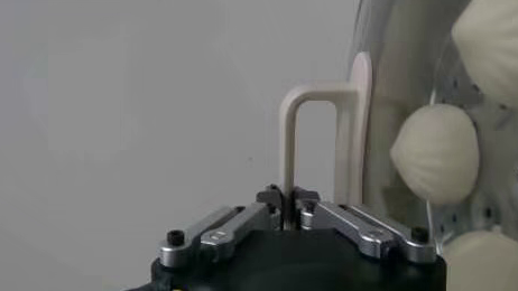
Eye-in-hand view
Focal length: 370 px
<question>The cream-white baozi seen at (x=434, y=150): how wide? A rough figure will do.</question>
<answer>6 centimeters</answer>
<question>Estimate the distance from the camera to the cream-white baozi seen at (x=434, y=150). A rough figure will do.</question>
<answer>27 centimeters</answer>
